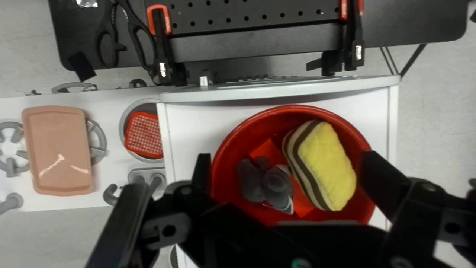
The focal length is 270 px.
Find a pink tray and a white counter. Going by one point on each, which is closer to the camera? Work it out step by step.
Pink tray: pixel (57, 149), depth ~ 66.9 cm
White counter: pixel (185, 130), depth ~ 29.7 cm
Depths: 29.7 < 66.9
Answer: white counter
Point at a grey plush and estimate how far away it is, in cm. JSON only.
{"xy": [269, 182], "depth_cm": 25.2}
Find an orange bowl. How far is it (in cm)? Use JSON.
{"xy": [293, 109], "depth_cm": 24.1}
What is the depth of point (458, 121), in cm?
112.3
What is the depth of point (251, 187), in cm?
27.2
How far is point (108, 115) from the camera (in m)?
0.680
